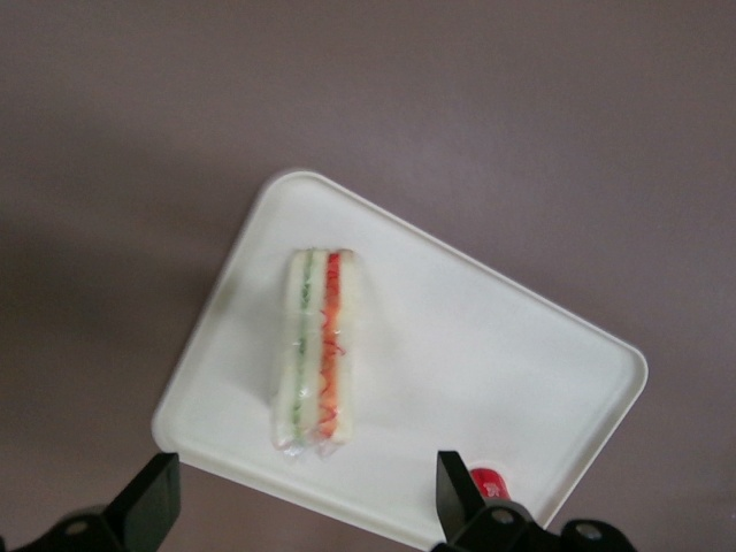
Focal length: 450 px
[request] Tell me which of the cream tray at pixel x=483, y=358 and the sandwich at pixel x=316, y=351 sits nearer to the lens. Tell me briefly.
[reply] The sandwich, it seems.
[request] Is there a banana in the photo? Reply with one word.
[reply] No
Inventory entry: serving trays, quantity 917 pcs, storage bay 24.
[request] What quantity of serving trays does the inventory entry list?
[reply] 917 pcs
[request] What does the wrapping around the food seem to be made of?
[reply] Clear plastic
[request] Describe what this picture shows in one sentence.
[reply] A wrapped sandwich and a partly hidden red object are on a white rectangular tray on a plain brownish surface, with black gripper fingers at the bottom edge.
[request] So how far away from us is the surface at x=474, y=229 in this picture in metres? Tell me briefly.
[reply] Roughly 0.364 metres from the viewpoint.
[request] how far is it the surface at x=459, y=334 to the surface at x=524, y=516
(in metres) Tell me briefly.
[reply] That's roughly 0.279 metres.
